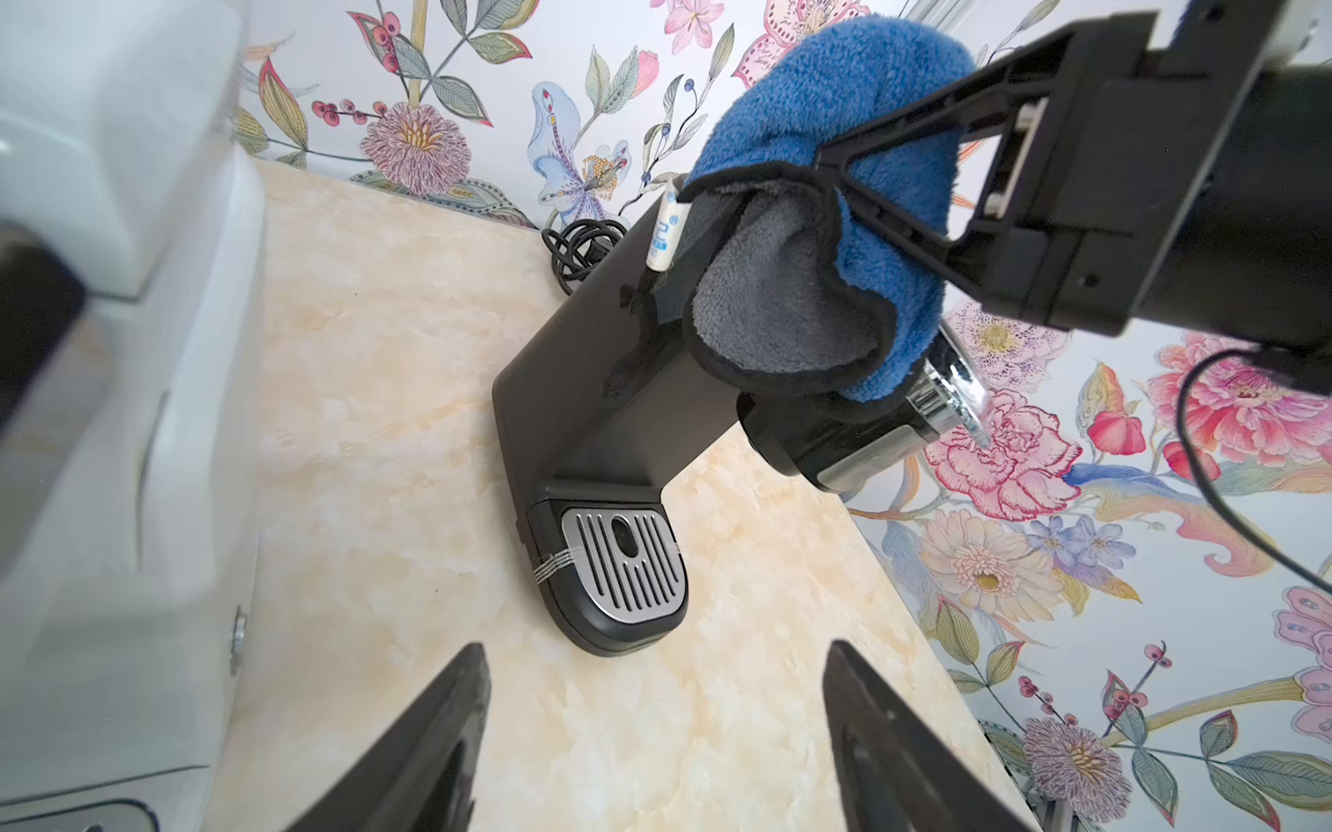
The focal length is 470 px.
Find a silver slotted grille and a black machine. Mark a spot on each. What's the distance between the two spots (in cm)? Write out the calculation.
Silver slotted grille: at (624, 570), depth: about 28.1 cm
Black machine: at (599, 374), depth: about 25.4 cm
Difference in the image plane: about 10.9 cm
Depth difference = 28.1 - 25.4 = 2.7 cm
Straight-line distance = sqrt(difference in the image plane^2 + depth difference^2) = sqrt(10.9^2 + 2.7^2) = 11.2 cm
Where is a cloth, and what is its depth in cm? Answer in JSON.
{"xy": [792, 107], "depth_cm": 16.2}
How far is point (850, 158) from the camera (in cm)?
15.7
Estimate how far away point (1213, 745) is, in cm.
41.7
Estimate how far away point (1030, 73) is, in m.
0.117
